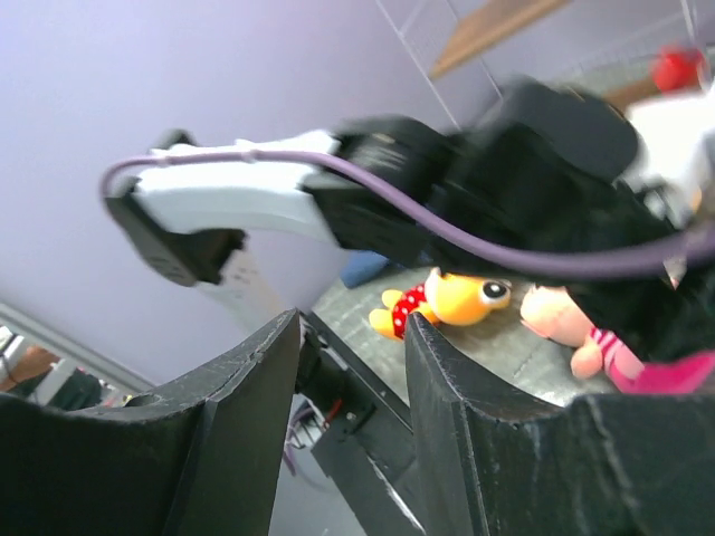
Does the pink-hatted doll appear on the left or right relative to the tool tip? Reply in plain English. right
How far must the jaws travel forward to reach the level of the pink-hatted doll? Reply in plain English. Approximately 16.5cm.
